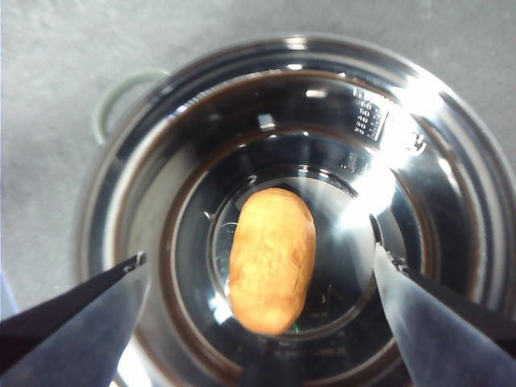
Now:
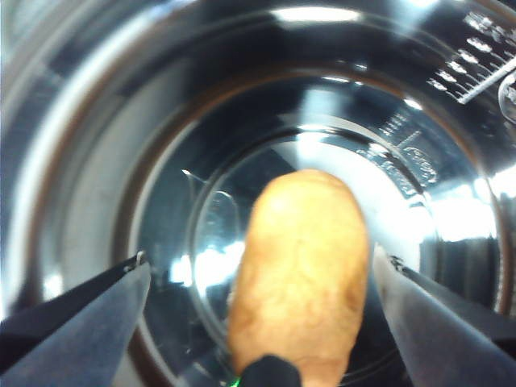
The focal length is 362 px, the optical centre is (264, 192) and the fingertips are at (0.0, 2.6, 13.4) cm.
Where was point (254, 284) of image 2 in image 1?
[239, 254]
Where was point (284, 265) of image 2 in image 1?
[255, 241]
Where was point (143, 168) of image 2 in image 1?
[178, 200]
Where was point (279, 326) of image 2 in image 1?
[253, 276]
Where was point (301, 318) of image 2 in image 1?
[266, 271]
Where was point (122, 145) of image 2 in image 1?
[165, 187]
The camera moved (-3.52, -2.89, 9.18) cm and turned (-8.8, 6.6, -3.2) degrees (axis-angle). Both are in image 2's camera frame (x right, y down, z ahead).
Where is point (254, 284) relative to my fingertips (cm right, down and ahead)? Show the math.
Match in image 1: (239, 254)
Lens distortion: small
Corrected for the turn = (239, 254) rotated by (8.8, -6.6, 3.2) degrees = (195, 196)
Disparity in y = 196 - 284 = -88 px
Pixels from centre = 196 - 192 = 4 px
Depth = (focal length * move down - pixels from centre * move ahead) / disparity = (362 * (-2.89) - 4 * 9.18) / (-88) = (-1046.18 - 36.72) / (-88) = -1082.9 / (-88) = 12.3 cm
Right of the camera = (x - centre x) * depth / focal length = (254 - 264) * 12.3 / 362 = -0.3 cm
Down from the camera = (y - centre y) * depth / focal length = (284 - 192) * 12.3 / 362 = 3.1 cm
From the fingertips = (right, down, depth) - fingertips = (-0.3, 3.1, 12.3) - (0.0, 2.6, 13.4) = (-0.3, 0.5, -1.1) cm
Would the fingertips close on that exact spot? yes
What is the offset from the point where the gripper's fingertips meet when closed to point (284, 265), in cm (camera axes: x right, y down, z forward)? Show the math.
Match in image 1: (255, 241)
Lens distortion: small
Corrected for the turn = (255, 241) rotated by (8.8, -6.6, 3.2) degrees = (212, 184)
Disparity in y = 184 - 265 = -81 px
Pixels from centre = 184 - 192 = -8 px
Depth = (focal length * move down - pixels from centre * move ahead) / disparity = (362 * (-2.89) - (-8) * 9.18) / (-81) = (-1046.18 - (-73.44)) / (-81) = -972.74 / (-81) = 12.0 cm
Right of the camera = (x - centre x) * depth / focal length = (284 - 264) * 12.0 / 362 = 0.7 cm
Down from the camera = (y - centre y) * depth / focal length = (265 - 192) * 12.0 / 362 = 2.4 cm
From the fingertips = (right, down, depth) - fingertips = (0.7, 2.4, 12.0) - (0.0, 2.6, 13.4) = (0.7, -0.2, -1.4) cm
Would the fingertips close on that exact spot? yes
